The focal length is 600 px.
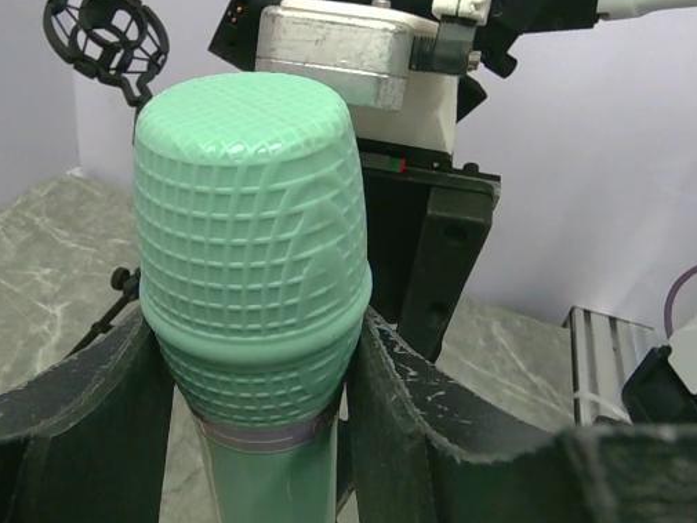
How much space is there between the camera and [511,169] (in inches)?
27.25

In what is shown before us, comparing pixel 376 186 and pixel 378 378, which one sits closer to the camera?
pixel 378 378

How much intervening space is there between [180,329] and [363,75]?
91 millimetres

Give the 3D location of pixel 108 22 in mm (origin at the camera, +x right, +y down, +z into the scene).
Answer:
(-195, -194, 461)

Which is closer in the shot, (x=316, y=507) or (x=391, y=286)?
(x=316, y=507)

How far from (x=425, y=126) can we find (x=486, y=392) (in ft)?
1.453

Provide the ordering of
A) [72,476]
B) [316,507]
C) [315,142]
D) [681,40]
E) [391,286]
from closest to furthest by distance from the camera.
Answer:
[72,476] < [315,142] < [316,507] < [391,286] < [681,40]

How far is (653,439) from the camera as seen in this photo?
3.5cm

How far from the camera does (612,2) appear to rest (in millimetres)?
258

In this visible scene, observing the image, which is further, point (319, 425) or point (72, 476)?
point (319, 425)

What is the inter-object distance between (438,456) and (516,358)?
0.621 metres

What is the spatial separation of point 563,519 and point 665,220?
2.354ft

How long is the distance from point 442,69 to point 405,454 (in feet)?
0.394

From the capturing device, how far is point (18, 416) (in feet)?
0.238

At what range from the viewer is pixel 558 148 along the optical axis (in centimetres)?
66.8

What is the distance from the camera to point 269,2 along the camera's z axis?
25.1 cm

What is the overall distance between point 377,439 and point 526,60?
0.607m

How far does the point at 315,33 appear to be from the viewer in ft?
0.519

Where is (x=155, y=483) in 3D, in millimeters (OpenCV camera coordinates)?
(-37, 42, 111)

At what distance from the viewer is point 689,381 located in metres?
0.414

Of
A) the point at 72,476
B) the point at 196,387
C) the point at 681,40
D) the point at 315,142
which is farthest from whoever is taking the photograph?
the point at 681,40

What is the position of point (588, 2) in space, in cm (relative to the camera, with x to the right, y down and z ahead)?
(10.0, -10.8, 25.4)

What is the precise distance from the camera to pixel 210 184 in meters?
0.087
